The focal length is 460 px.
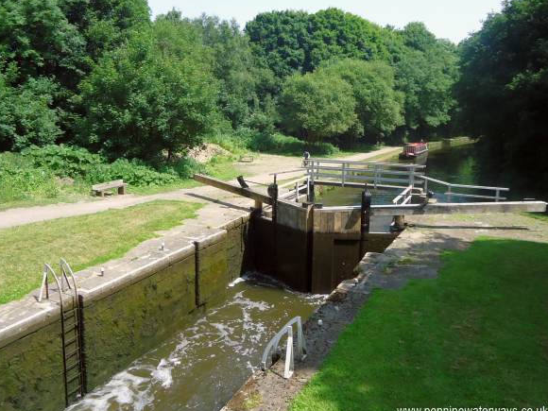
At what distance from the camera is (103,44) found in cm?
2201

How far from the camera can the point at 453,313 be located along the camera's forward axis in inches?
282

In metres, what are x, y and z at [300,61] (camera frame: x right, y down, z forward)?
(3.77, -20.11, 64.75)

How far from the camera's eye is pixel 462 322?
6849 mm

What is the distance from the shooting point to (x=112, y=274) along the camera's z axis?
8738mm

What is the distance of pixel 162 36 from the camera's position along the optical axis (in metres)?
30.6

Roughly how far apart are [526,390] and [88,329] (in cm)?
661

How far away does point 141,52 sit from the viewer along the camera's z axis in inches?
784

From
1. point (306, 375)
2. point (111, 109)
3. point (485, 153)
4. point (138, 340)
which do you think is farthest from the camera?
point (485, 153)

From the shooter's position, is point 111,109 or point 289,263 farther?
point 111,109

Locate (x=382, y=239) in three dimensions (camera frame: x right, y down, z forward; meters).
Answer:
(2.90, 0.91, 12.43)

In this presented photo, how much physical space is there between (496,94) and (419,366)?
20.8 m

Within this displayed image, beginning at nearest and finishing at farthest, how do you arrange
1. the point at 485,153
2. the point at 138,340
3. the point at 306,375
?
the point at 306,375, the point at 138,340, the point at 485,153

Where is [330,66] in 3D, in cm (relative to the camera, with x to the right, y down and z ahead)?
(592, -1462, 4867)

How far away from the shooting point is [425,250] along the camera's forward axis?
10253 mm

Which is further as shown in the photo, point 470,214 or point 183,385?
point 470,214

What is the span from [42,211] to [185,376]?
729 centimetres

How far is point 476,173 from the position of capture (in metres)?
28.3

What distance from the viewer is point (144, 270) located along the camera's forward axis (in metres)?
9.11

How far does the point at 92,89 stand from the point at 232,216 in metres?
9.94

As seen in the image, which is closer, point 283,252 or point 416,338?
point 416,338

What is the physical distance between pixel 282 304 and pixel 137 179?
8586 mm

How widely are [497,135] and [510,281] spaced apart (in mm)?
18867
